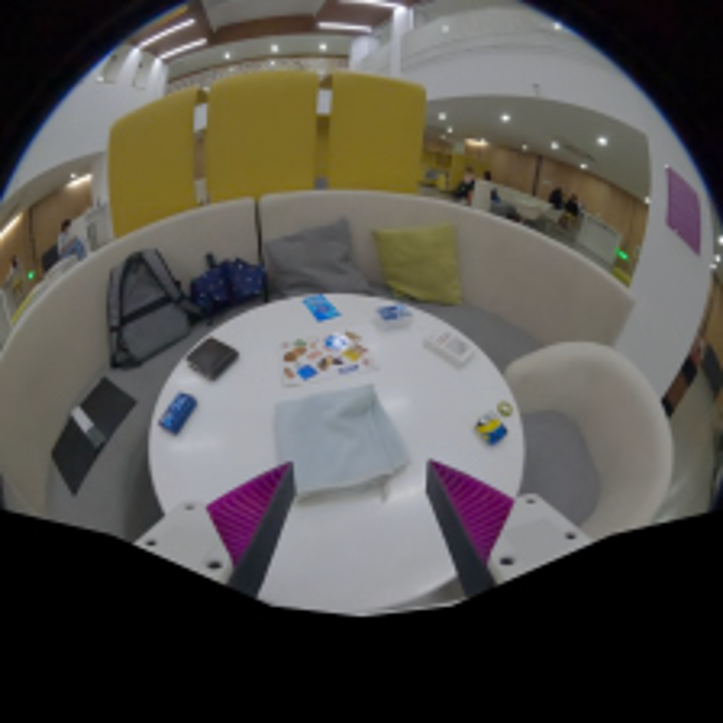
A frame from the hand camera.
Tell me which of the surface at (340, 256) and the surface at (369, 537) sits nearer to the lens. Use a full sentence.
When the surface at (340, 256) and the surface at (369, 537) are compared by distance to the camera, the closer is the surface at (369, 537).

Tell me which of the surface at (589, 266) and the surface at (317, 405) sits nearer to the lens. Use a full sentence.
When the surface at (589, 266) and the surface at (317, 405) are compared by distance to the camera, the closer is the surface at (317, 405).

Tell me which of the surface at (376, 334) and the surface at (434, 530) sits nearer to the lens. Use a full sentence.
When the surface at (376, 334) and the surface at (434, 530) are compared by distance to the camera, the closer is the surface at (434, 530).

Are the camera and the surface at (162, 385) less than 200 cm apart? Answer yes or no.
Yes.

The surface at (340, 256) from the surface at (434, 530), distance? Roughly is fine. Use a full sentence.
In the real scene, the surface at (340, 256) and the surface at (434, 530) are separated by 119 cm, point to point.

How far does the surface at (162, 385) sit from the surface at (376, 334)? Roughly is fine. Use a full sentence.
The real-world distance between the surface at (376, 334) and the surface at (162, 385) is approximately 80 cm.

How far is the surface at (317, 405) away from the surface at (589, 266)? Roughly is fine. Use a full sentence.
The Euclidean distance from the surface at (317, 405) to the surface at (589, 266) measures 125 cm.

